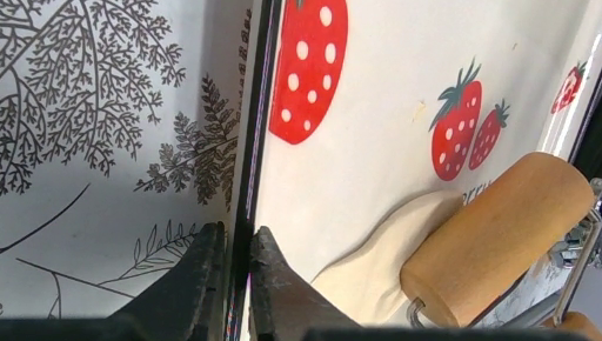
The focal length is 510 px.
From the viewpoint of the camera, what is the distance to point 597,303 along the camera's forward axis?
76.4cm

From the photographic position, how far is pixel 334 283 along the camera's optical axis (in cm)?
21.4

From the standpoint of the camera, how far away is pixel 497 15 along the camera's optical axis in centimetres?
24.7

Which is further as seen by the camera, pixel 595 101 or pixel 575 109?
pixel 595 101

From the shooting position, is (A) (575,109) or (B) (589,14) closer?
(B) (589,14)

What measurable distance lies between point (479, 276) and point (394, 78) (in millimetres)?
108

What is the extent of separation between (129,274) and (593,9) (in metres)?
0.36

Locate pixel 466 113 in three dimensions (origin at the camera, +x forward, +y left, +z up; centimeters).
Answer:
(26.2, -8.1, 2.8)

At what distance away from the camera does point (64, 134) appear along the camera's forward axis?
0.10 m

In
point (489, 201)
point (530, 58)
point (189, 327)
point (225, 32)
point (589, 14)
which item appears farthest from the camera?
point (589, 14)

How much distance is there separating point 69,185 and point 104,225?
0.01 metres

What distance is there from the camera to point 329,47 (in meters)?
0.16

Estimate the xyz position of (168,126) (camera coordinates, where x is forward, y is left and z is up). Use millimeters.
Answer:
(124, 33, 11)

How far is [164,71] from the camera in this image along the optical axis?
117 mm

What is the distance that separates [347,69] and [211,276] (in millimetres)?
96

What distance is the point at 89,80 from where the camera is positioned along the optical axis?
103mm

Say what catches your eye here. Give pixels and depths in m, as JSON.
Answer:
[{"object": "strawberry tray", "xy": [401, 26], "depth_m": 0.188}, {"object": "dough", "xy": [370, 279], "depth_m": 0.238}]

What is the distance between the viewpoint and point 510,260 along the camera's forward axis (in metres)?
0.25
